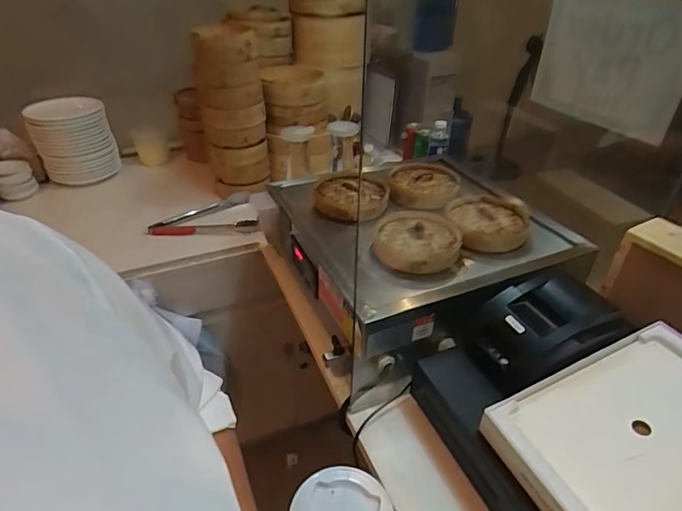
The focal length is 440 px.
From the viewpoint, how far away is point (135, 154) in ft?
4.654

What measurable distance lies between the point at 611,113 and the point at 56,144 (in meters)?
1.351

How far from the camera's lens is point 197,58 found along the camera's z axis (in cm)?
103.7

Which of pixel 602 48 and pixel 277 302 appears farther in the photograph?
pixel 277 302

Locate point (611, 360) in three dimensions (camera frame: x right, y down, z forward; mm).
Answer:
(356, 138, 581)

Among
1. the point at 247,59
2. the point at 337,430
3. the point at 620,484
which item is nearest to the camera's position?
the point at 620,484

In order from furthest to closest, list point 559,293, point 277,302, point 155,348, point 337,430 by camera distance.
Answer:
point 337,430
point 277,302
point 559,293
point 155,348

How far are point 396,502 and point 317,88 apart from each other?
38.04 inches

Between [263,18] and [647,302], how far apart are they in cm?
124.4

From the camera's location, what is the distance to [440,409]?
0.637 meters

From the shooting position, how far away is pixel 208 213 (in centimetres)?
115.8

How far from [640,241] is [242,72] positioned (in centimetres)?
89.6

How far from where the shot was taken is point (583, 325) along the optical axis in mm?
583

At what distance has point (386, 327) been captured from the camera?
65.8 centimetres

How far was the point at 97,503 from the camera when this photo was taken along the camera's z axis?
0.579ft

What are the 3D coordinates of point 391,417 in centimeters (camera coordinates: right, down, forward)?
(7.7, 25.0, 67.9)

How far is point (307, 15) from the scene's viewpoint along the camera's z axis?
1.304 metres

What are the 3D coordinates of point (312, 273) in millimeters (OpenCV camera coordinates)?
(-53, 33, 820)

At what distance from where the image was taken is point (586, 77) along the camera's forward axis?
82.6 centimetres

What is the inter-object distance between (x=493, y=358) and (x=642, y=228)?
338 millimetres

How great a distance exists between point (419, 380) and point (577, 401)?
0.216 m

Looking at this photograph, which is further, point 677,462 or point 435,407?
point 435,407
